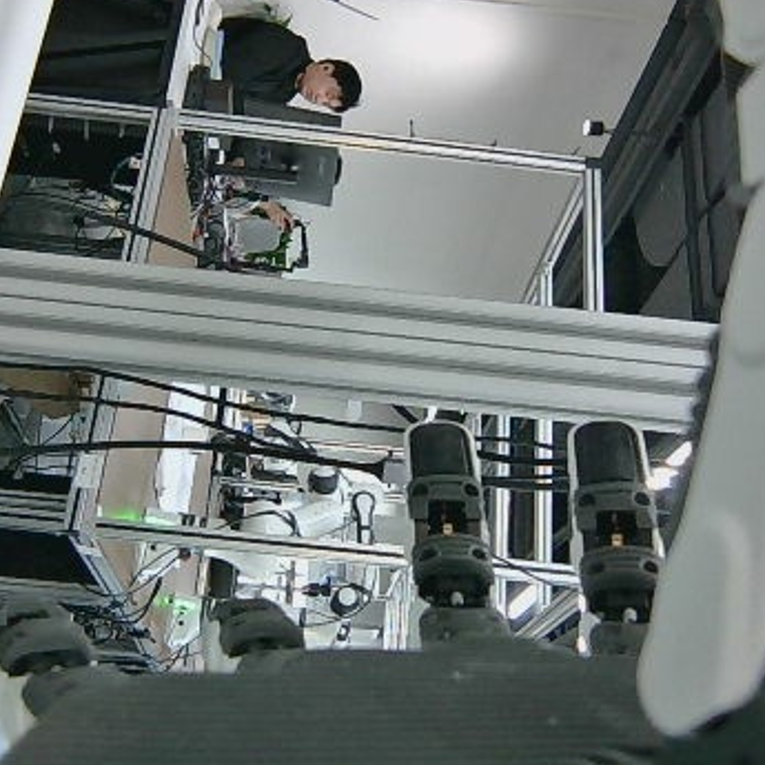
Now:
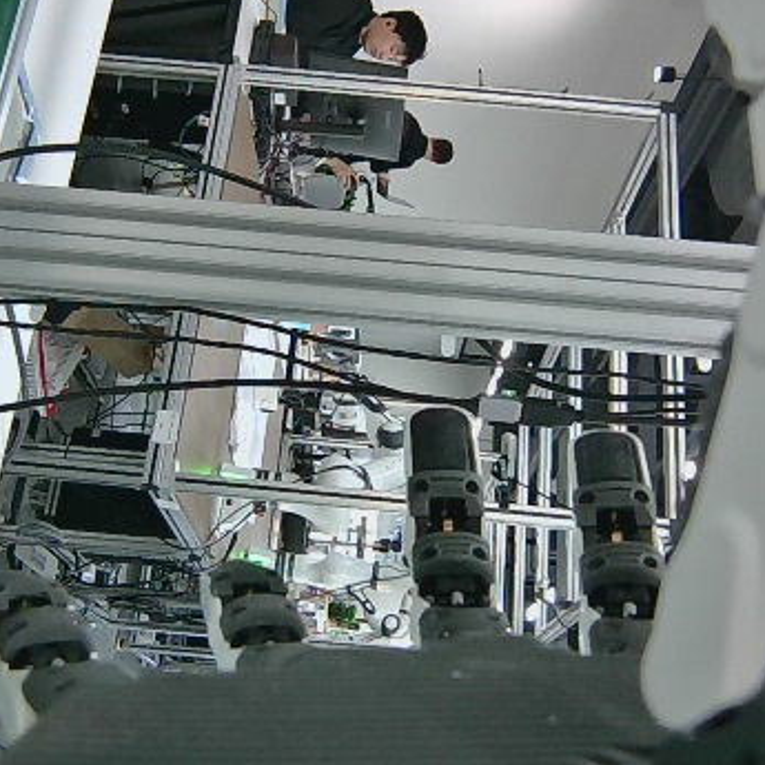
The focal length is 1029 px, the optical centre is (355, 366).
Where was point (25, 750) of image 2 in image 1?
on the gripper
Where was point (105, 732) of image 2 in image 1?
on the gripper
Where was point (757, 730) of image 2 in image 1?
on the gripper
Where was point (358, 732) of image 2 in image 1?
on the gripper
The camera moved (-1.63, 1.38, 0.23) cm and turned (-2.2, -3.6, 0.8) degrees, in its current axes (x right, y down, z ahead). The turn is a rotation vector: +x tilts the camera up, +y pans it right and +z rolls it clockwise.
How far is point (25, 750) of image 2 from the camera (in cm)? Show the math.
Match in image 1: it moves with the camera, so can't triangulate
Depth ≈ 9.9 cm
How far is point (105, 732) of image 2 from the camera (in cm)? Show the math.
Match in image 1: it moves with the camera, so can't triangulate
Depth ≈ 10.2 cm
